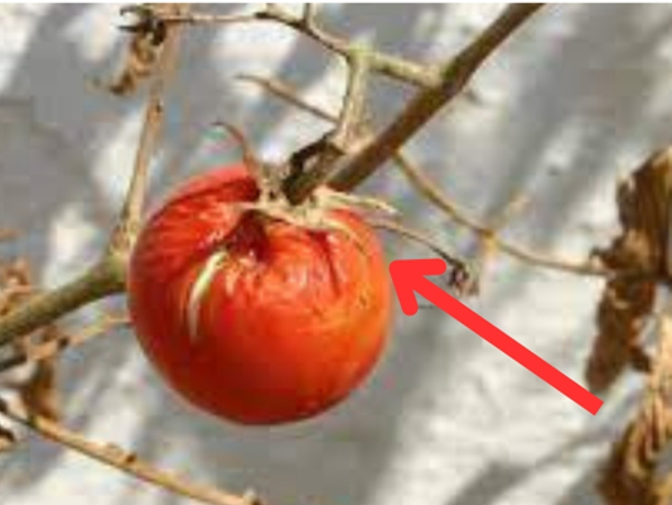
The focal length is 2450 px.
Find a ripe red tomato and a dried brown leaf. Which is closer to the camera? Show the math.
Ripe red tomato: at (258, 303), depth: about 52.5 cm
Dried brown leaf: at (44, 382), depth: about 73.7 cm
Comparison: 52.5 < 73.7
Closer to the camera: ripe red tomato
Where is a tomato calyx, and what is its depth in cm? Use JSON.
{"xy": [306, 207], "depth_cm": 53.0}
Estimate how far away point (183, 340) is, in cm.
53.2
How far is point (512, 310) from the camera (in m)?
0.85
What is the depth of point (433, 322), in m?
0.86
